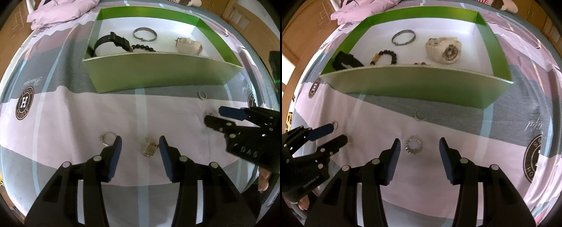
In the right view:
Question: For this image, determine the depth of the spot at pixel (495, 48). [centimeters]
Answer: 9.9 centimeters

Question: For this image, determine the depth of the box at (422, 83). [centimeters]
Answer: 11.1 centimeters

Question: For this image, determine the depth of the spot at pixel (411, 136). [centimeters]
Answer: 14.1 centimeters

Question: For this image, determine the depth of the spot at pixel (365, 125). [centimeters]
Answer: 15.4 centimeters

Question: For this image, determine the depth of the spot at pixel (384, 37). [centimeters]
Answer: 22.0 centimeters

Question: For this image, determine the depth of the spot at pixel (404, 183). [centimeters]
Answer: 12.2 centimeters

